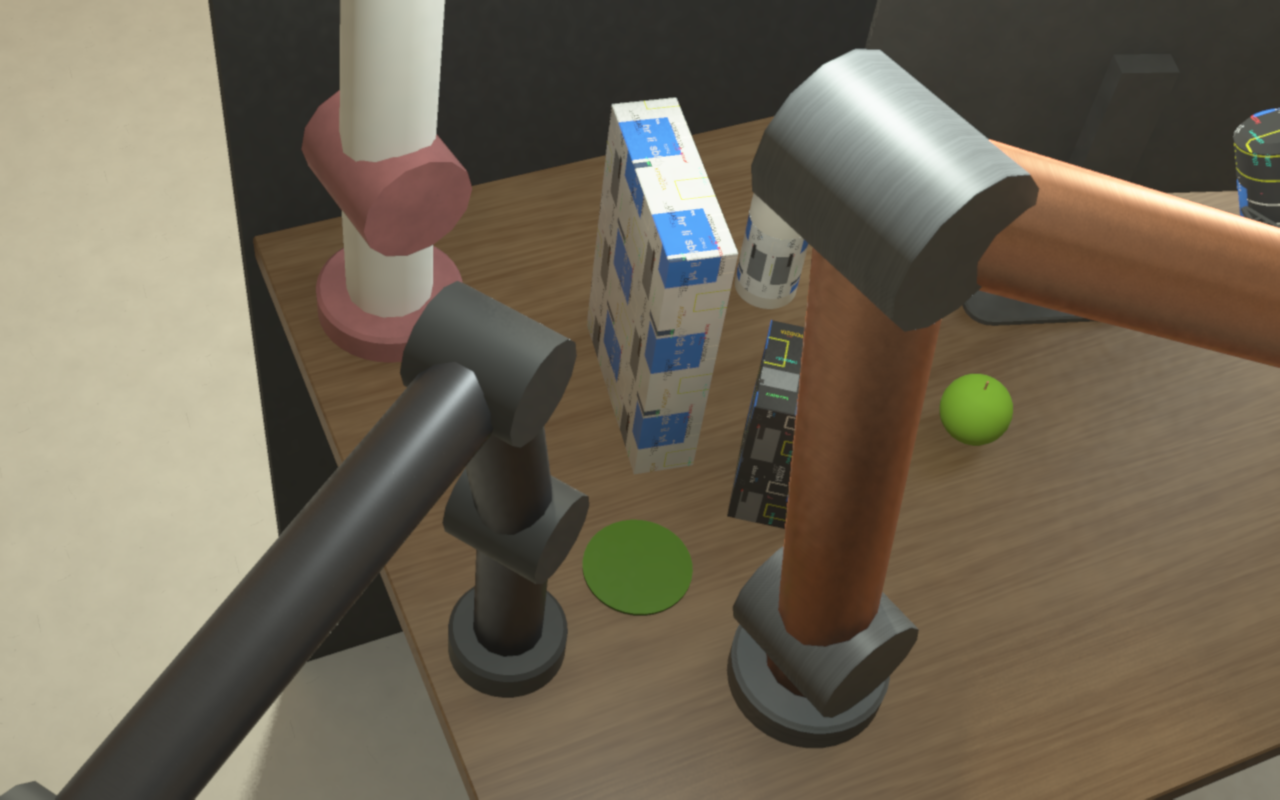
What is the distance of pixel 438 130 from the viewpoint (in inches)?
63.29

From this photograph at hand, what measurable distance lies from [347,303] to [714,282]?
404 millimetres

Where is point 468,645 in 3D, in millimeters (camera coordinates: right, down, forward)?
(-138, 197, 1321)

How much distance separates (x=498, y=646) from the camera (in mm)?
1307

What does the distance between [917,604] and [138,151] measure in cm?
190.8

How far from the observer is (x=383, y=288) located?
1492mm

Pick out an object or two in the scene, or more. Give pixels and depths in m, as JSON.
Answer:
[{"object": "coaster", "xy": [637, 567], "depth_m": 1.419}]

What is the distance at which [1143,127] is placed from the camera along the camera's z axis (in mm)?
1521

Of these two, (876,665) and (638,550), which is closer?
(876,665)

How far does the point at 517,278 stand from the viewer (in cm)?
161.6

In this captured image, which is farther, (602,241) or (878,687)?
(602,241)

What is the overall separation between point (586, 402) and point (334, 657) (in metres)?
0.92

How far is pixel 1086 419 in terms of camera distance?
1.58 metres

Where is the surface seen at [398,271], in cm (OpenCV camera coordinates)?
(-21.7, -11.5, 147.7)

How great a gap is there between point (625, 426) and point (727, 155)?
0.40 metres

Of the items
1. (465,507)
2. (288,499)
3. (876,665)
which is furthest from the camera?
(288,499)

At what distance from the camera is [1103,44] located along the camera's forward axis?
4.816 ft

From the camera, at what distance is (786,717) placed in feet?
4.30
